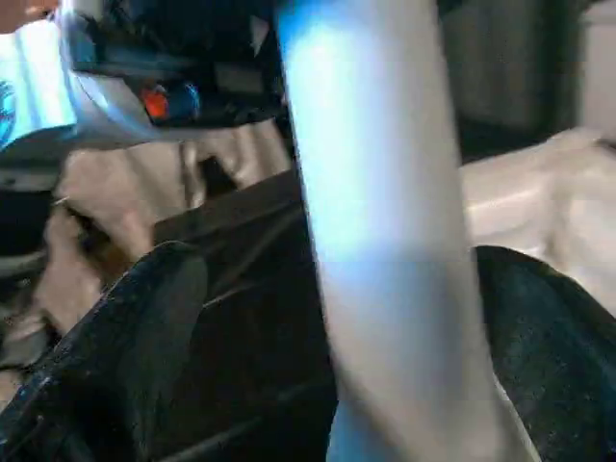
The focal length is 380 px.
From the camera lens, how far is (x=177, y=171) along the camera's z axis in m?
1.198

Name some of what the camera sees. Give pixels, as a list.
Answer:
- leg [384,241]

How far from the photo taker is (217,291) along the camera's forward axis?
1.690ft

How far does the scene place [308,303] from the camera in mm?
444
